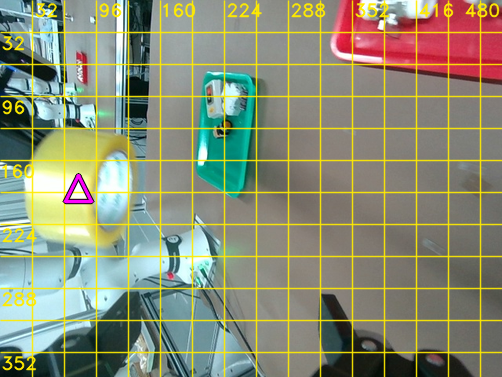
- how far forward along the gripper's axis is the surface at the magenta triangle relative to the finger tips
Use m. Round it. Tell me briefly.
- Approx. 0.07 meters.
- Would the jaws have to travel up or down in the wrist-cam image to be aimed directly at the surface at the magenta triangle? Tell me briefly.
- Up, toward the surface at the magenta triangle.
